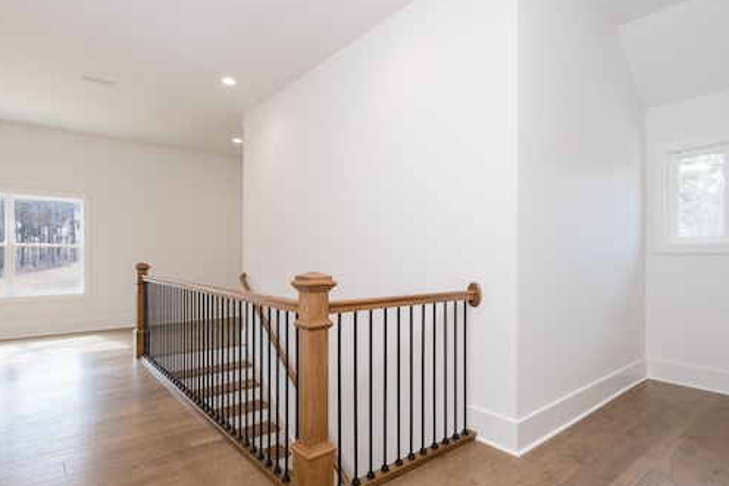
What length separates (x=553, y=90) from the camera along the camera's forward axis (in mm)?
2686

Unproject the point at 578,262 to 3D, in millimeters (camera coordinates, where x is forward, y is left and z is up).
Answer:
(2873, -1540, -141)

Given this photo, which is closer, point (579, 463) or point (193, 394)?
point (579, 463)

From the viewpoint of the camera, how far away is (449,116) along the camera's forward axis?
276cm

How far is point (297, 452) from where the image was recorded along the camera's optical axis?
1766 millimetres

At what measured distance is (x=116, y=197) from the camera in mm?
6534

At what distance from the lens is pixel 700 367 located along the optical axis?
3443 millimetres

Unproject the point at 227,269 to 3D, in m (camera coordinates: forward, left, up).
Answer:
(7.58, 2.58, -0.51)

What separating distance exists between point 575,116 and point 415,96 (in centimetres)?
116

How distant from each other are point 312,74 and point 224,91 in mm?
1191

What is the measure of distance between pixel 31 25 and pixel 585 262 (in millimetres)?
4741

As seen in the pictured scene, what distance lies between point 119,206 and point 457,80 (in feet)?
19.7

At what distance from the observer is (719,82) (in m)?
3.37

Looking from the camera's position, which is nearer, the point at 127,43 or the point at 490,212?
the point at 490,212

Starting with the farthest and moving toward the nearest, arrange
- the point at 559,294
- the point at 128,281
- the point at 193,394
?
the point at 128,281
the point at 193,394
the point at 559,294

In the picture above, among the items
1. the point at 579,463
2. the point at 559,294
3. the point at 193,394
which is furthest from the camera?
the point at 193,394

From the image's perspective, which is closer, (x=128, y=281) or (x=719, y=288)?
(x=719, y=288)

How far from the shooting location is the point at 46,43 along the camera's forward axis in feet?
11.8

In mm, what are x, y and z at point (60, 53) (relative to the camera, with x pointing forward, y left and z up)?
(3790, 2796, 1742)

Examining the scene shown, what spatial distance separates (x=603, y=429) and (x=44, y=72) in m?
5.89

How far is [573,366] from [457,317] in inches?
37.6

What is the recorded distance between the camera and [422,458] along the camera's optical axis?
221cm

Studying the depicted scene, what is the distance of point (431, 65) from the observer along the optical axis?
9.56 feet
